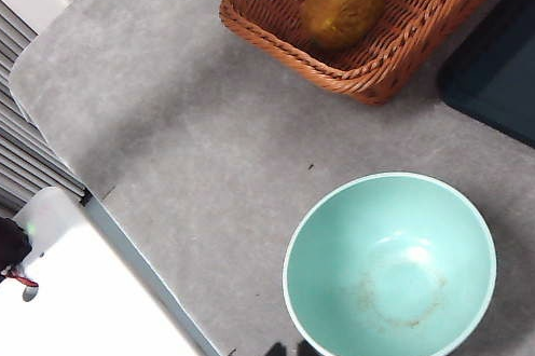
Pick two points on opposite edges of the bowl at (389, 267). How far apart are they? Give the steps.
True size ≈ 12.1 cm
Edges: (283, 272), (495, 272)
Size in pixels = 495 − 283 = 212 px
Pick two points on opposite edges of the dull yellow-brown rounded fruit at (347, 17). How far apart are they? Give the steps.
True size ≈ 6.4 cm
Edges: (301, 17), (380, 17)
Size in pixels = 380 − 301 = 79 px
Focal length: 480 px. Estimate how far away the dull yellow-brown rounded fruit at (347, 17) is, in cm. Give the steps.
Distance = focal length × true size / size in pixels = 480 × 6.4 / 79 = 38.9 cm
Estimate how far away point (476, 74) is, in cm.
36.3
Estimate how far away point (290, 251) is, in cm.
30.6
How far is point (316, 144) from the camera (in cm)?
40.0
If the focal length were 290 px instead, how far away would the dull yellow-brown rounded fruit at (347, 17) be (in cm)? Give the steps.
Distance = focal length × true size / size in pixels = 290 × 6.4 / 79 = 23.5 cm
